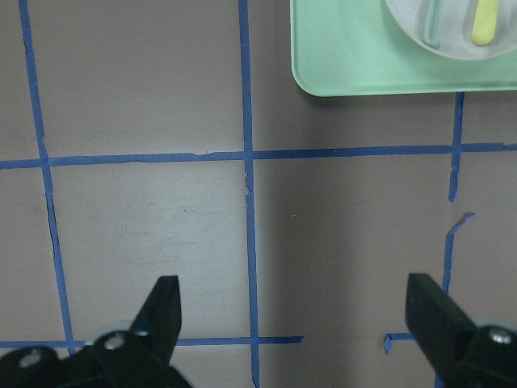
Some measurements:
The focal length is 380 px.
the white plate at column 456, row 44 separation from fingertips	0.382 m
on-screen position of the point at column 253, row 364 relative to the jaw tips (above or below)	below
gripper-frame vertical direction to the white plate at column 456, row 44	up
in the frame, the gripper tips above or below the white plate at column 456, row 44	below
